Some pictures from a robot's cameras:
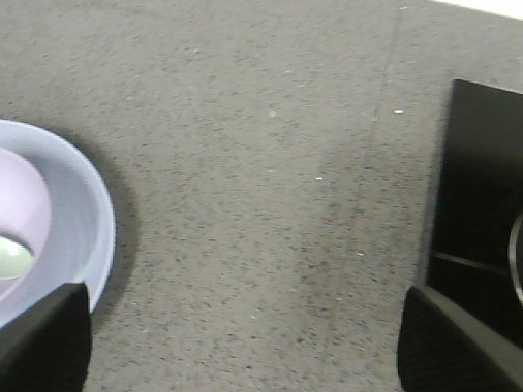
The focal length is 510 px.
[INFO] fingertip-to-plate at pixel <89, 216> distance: 298mm
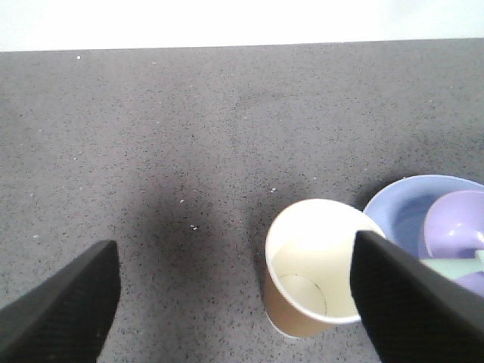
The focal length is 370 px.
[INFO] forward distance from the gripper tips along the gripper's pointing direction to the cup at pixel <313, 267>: 180mm
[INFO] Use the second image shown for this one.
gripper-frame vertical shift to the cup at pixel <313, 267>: 138mm down
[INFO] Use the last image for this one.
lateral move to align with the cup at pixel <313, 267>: 76mm right
